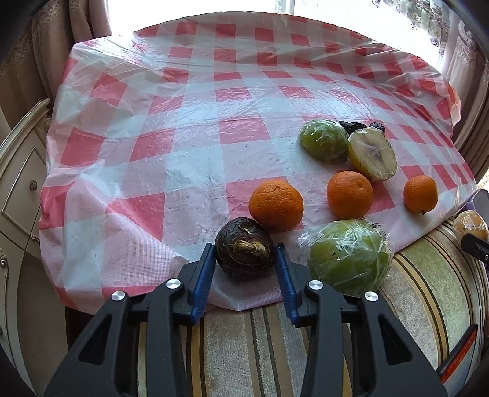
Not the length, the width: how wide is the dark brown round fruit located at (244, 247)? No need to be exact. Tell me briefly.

Maybe 4 cm.

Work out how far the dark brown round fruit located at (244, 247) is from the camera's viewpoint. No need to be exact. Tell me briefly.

About 11 cm.

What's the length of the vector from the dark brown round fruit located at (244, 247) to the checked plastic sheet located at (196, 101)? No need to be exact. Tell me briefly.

Estimated: 26 cm.

